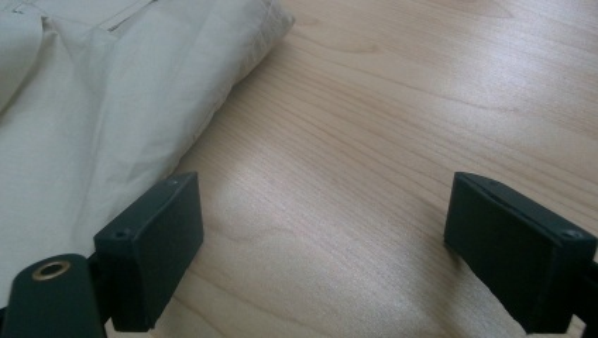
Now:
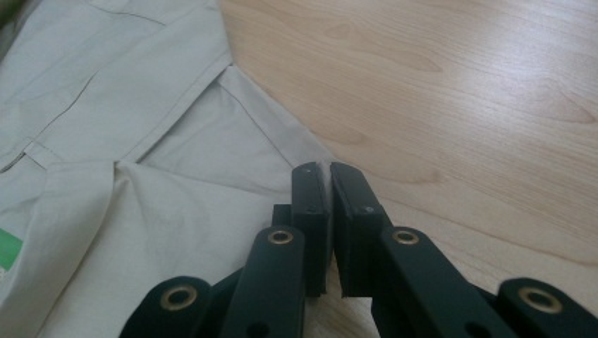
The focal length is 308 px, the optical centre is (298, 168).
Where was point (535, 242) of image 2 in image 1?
[449, 94]
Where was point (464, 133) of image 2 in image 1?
[404, 21]
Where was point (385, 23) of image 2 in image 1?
out of view
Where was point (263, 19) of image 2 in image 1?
out of view
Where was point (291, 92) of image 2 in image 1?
out of view
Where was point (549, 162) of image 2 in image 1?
[471, 43]
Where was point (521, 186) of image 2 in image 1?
[445, 58]
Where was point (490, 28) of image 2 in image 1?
out of view
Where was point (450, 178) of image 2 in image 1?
[387, 50]
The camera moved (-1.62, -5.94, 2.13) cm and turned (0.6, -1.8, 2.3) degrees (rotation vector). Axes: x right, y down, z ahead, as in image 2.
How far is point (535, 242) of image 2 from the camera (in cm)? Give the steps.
In image 1: (449, 94)
Lens distortion: small
Without the rotation = (449, 94) rotated by (-0.6, 1.8, -2.3) degrees = (458, 90)
Shift in y = 90 - 242 = -152 px
Pixels from centre = 90 - 168 = -78 px
Depth = (focal length * move down - pixels from centre * move ahead) / shift = (308 * (-5.94) - (-78) * 2.13) / (-152) = (-1829.52 - (-166.14)) / (-152) = -1663.38 / (-152) = 10.9 cm
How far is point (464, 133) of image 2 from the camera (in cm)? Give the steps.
In image 1: (404, 21)
Lens distortion: small
Without the rotation = (404, 21) rotated by (-0.6, 1.8, -2.3) degrees = (408, 19)
Shift in y = 19 - 133 = -114 px
Pixels from centre = 19 - 168 = -149 px
Depth = (focal length * move down - pixels from centre * move ahead) / shift = (308 * (-5.94) - (-149) * 2.13) / (-114) = (-1829.52 - (-317.37)) / (-114) = -1512.15 / (-114) = 13.3 cm
